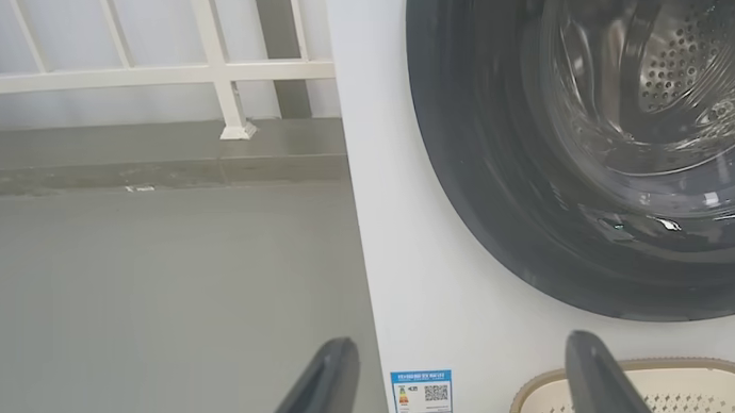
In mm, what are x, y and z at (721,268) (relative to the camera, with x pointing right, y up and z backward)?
(313, -54, -419)

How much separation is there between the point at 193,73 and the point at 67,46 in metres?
0.251

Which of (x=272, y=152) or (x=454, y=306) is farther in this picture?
(x=272, y=152)

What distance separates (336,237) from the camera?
1.037 m

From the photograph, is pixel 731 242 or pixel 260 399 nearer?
pixel 731 242

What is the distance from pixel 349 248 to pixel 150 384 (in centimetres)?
38.4

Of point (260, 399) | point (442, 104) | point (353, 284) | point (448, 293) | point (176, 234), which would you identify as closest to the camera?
point (442, 104)

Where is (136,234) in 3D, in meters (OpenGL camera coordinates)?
(-0.440, -0.059, -1.127)

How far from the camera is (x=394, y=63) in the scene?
0.392 metres

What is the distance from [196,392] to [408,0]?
0.596m

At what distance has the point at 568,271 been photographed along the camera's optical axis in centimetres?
43.4

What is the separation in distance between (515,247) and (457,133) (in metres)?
0.112

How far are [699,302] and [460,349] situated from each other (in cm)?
23.7

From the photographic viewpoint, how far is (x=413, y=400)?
0.566m

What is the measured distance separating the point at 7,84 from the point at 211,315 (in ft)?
2.501

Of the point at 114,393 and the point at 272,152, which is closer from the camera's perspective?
the point at 114,393

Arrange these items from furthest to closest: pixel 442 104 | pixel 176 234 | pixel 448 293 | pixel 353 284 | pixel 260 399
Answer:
pixel 176 234, pixel 353 284, pixel 260 399, pixel 448 293, pixel 442 104

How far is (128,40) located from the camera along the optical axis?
1243mm

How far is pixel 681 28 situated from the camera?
41.3 centimetres

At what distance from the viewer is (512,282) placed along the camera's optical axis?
1.579 ft

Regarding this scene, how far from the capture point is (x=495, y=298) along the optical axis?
0.492 m

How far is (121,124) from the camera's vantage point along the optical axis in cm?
140.2

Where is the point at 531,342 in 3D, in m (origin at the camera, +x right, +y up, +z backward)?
(0.165, -0.140, -0.516)
